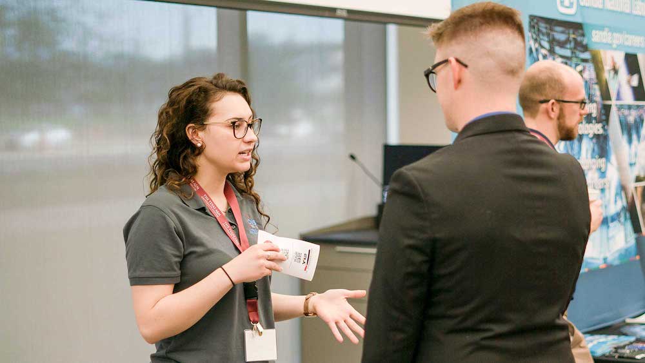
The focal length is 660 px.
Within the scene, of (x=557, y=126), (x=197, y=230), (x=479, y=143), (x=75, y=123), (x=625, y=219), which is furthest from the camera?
(x=625, y=219)

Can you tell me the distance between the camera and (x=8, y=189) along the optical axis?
2.81m

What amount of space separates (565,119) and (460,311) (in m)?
1.51

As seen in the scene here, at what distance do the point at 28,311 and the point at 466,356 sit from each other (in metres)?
2.29

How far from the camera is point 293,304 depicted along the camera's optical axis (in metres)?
2.00

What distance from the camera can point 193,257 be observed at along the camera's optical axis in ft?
5.68

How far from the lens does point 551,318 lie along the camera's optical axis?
128 cm

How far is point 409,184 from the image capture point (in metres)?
1.19

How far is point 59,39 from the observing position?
2.91m

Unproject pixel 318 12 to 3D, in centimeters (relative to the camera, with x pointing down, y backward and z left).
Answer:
(-75, -290, 2)

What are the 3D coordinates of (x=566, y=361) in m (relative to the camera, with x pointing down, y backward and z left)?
(0.36, -1.31, -0.49)

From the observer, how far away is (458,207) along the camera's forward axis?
1186 millimetres

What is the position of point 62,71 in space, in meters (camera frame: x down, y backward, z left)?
(-0.49, -2.92, 1.16)

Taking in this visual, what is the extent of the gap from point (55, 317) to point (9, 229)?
447mm

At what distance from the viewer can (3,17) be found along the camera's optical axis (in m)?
2.74

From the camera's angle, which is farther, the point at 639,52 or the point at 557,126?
the point at 639,52

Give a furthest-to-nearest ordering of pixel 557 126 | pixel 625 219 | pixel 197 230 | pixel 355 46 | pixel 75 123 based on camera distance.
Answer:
pixel 355 46 → pixel 625 219 → pixel 75 123 → pixel 557 126 → pixel 197 230

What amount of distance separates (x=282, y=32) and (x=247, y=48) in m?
0.31

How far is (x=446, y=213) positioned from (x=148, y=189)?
7.77 feet

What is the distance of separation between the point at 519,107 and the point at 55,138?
2.11 metres

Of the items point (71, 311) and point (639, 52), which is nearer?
point (71, 311)

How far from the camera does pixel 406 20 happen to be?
3.23m

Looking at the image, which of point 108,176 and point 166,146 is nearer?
point 166,146
